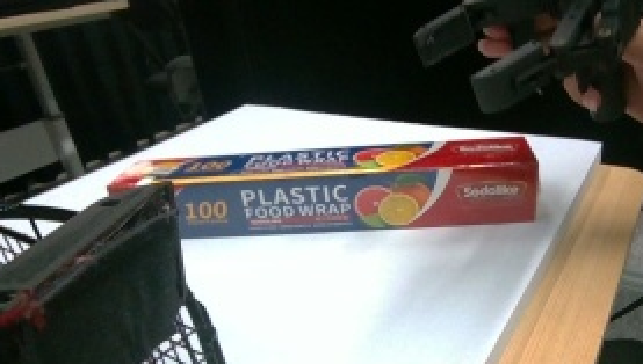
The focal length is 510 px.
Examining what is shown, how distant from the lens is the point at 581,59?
243mm

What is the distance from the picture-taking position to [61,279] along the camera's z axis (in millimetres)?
64

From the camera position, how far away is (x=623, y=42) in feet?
0.82

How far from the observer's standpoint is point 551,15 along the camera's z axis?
306mm

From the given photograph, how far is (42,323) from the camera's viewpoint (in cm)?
5.9

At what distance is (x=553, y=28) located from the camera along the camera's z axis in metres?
0.31

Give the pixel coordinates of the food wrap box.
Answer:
(342, 188)

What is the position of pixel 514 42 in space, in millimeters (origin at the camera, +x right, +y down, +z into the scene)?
(131, -94, 329)

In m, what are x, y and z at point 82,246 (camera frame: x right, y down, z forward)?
(-0.031, 0.009, 0.070)

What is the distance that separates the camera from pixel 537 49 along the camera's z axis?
24.9cm

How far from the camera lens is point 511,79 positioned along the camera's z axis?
253 mm
